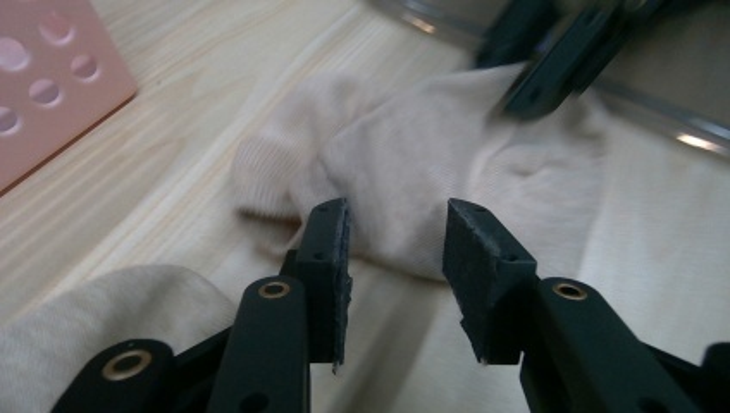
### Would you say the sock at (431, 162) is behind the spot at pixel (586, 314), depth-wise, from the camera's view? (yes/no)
Yes.

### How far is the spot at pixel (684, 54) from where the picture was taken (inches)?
Roughly 6.9 in from the viewpoint.

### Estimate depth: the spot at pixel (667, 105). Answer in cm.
It's roughly 15.8 cm from the lens.

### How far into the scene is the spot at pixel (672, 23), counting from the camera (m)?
0.186 m or so.

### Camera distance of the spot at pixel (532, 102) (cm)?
It's about 12.5 cm away.

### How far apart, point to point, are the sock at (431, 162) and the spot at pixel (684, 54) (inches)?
About 6.1 in.

